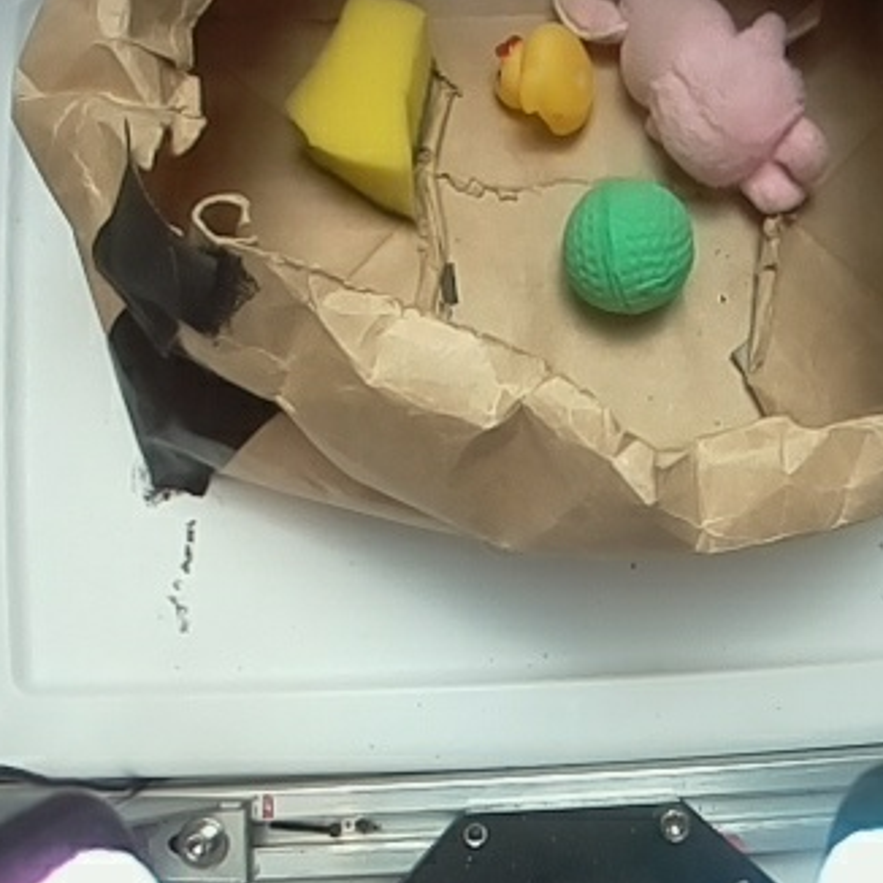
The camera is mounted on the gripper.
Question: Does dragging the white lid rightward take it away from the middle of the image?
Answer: yes

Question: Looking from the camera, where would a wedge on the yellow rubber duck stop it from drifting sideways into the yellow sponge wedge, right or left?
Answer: left

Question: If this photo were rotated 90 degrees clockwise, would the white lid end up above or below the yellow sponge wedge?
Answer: below

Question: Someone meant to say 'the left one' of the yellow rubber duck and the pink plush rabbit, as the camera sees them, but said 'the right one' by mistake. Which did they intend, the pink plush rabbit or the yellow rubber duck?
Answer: the yellow rubber duck

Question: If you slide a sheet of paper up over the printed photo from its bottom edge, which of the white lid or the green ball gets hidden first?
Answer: the white lid

